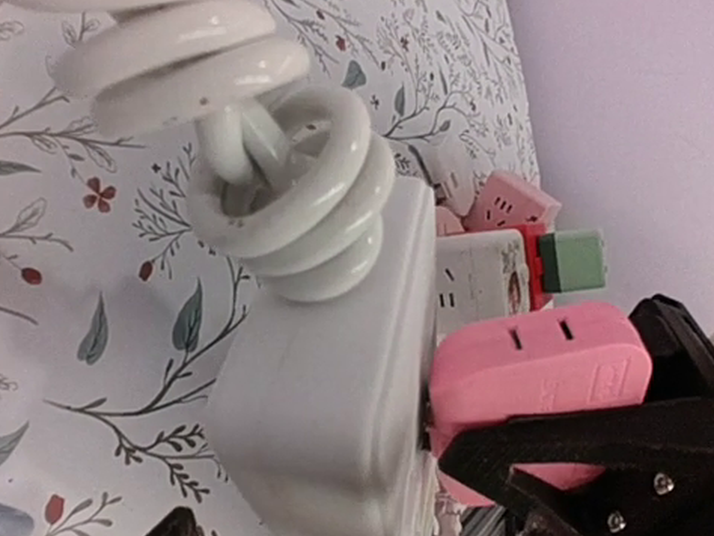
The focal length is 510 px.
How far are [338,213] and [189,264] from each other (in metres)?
0.15

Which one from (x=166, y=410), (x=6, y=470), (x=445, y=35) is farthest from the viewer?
(x=445, y=35)

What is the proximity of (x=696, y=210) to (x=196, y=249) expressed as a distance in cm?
69.0

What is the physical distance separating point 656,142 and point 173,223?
2.282 ft

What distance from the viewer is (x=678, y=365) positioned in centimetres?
13.7

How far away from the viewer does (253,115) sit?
0.07 metres

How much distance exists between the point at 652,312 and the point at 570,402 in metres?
0.07

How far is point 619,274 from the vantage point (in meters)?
0.69

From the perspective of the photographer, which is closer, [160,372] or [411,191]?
[411,191]

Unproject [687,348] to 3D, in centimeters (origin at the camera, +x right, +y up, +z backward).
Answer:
(10.4, -2.5, -13.7)

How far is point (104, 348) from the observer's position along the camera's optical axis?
177mm

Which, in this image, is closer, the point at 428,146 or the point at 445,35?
the point at 428,146

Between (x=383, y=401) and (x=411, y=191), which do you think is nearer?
(x=383, y=401)

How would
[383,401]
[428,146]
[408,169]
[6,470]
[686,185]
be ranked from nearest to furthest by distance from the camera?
1. [383,401]
2. [6,470]
3. [408,169]
4. [428,146]
5. [686,185]

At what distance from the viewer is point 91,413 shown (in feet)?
0.55

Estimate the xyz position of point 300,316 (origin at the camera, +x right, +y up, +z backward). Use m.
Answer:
(-0.010, -0.009, -0.089)

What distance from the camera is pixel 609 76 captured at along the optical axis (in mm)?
678

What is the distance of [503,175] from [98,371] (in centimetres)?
36.3

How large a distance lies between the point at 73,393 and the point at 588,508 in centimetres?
18.0

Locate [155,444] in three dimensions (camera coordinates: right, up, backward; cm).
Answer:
(-8.2, -7.2, -19.0)

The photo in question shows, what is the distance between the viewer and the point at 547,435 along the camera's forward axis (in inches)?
4.51

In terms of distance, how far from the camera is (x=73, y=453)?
6.30 inches

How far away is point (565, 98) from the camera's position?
2.366 feet
